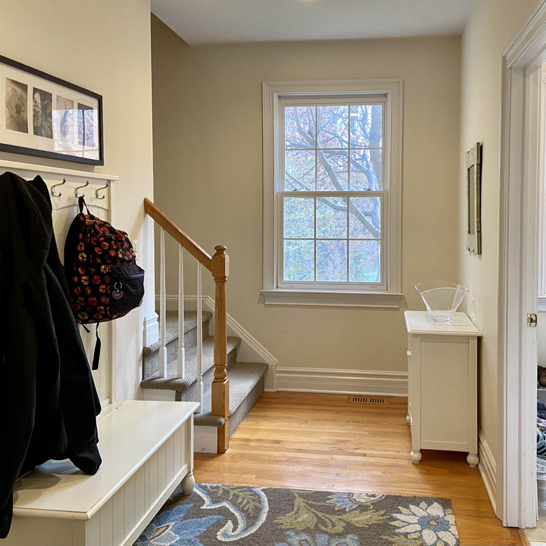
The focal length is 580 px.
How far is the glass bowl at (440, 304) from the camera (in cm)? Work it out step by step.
Opposite edges: (414, 289), (466, 289)
Actual size ≈ 33.0 cm
Size in the image = 466 - 414 = 52 px
Distance from the camera = focal length × actual size / size in the image = 580 × 33.0 / 52 = 368.1 cm
